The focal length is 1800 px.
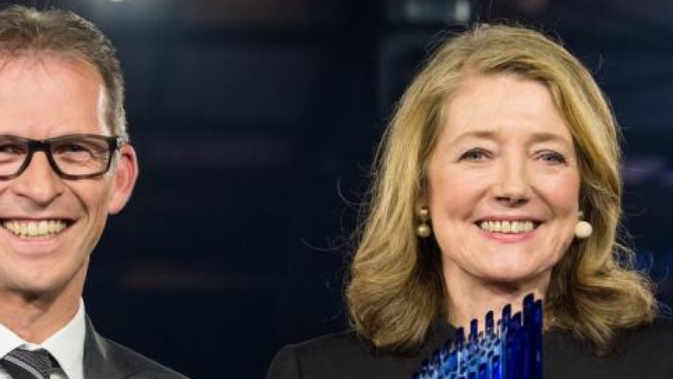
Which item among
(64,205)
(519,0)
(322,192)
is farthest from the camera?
(322,192)

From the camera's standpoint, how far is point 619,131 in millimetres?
2222

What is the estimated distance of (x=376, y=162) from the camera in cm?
247

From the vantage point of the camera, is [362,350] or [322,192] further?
[322,192]

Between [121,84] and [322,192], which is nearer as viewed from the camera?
[121,84]

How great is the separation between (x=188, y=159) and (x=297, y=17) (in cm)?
150

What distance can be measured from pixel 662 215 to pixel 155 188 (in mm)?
2447

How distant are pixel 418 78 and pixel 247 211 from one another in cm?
646

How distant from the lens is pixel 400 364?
2.19 metres

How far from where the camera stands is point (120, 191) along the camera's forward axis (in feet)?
6.73

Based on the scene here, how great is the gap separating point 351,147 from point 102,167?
5.60m

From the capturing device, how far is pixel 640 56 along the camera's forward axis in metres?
7.69

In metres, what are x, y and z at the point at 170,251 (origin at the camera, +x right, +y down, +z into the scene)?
(-0.81, 0.30, 8.78)

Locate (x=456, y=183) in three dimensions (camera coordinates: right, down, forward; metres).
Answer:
(0.14, -0.01, 2.08)

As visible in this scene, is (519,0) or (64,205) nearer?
(64,205)

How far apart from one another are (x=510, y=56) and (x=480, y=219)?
0.21m

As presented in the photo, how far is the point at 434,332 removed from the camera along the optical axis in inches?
86.3

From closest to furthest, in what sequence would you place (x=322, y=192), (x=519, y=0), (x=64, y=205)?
1. (x=64, y=205)
2. (x=519, y=0)
3. (x=322, y=192)

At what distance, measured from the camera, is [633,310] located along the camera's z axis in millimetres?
2183

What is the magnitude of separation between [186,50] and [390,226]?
206 inches

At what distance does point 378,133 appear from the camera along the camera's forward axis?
21.9ft

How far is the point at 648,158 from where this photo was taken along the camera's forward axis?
315 inches

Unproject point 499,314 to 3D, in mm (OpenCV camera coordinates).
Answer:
(188, 144, 2086)
